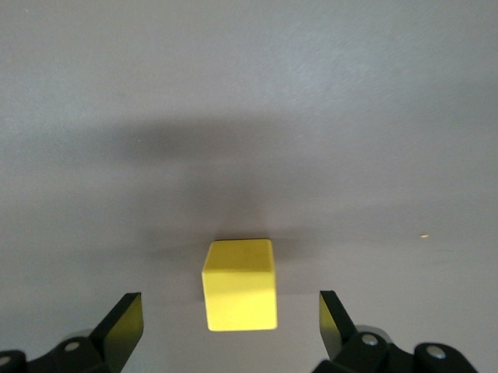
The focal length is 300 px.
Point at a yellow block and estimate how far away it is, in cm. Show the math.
Location: (239, 267)
Edges: (237, 240), (241, 330)
Size in pixels = √((241 - 237)² + (330 - 240)²) = 90 px
Physical size ≈ 6.6 cm
Depth = focal length · physical size / size in pixels = 300 · 6.6 / 90 = 22.0 cm
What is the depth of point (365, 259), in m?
0.250
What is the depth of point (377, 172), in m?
0.230
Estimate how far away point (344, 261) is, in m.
0.250
